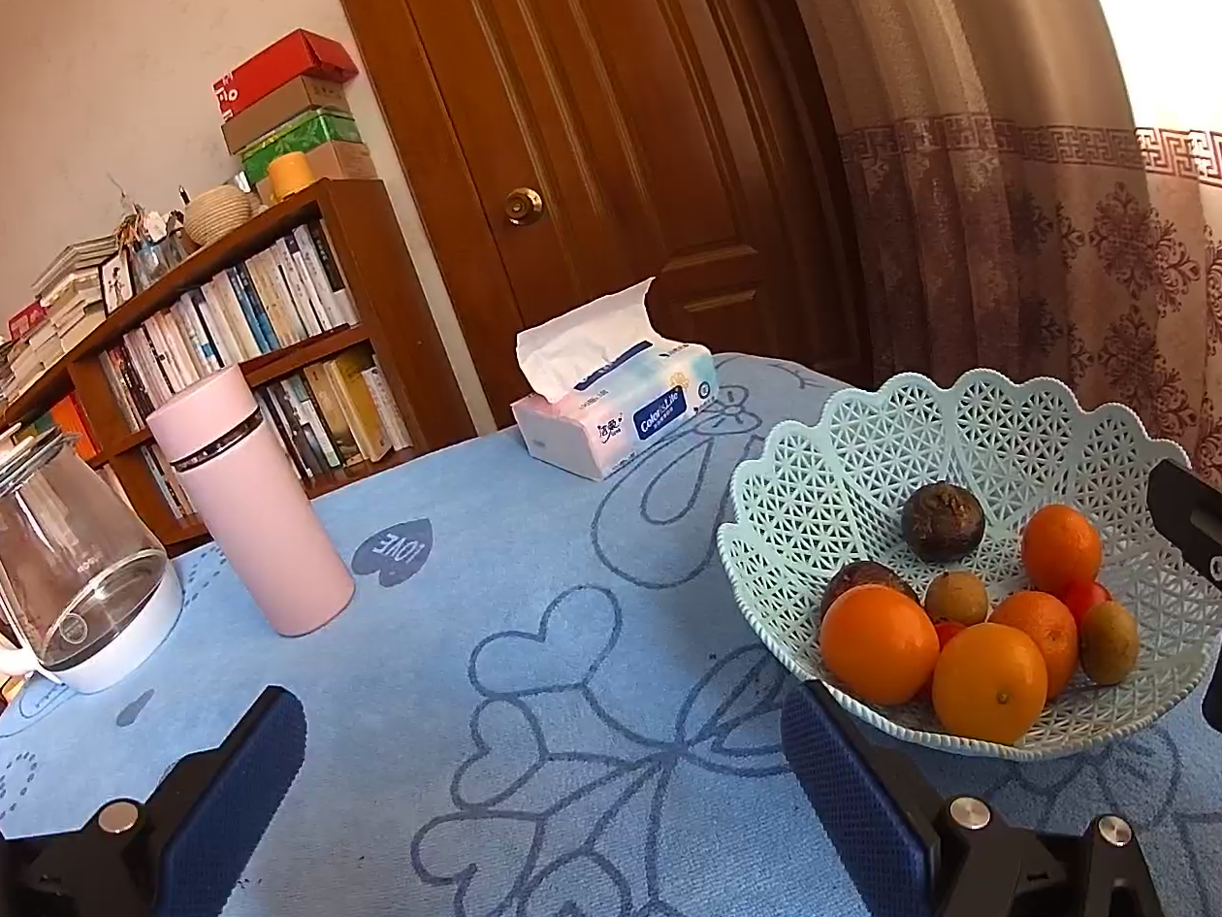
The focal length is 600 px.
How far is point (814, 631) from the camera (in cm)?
20.9
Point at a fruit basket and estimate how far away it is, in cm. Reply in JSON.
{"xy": [820, 502], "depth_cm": 25.8}
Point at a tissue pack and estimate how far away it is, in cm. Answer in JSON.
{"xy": [637, 383], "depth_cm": 39.2}
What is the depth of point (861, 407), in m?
0.27
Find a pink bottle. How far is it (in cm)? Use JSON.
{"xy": [211, 432], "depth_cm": 28.5}
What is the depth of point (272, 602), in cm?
33.8
